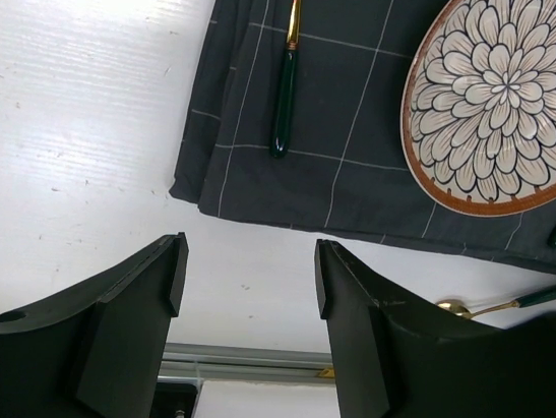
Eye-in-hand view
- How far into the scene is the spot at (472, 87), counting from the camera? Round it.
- Roughly 32cm.
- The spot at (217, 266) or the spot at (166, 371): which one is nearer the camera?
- The spot at (217, 266) is the nearer one.
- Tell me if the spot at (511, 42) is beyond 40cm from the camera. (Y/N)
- N
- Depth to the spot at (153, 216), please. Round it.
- Roughly 34cm.
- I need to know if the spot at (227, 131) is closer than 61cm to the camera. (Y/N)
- Y
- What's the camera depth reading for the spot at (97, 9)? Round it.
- 25cm.
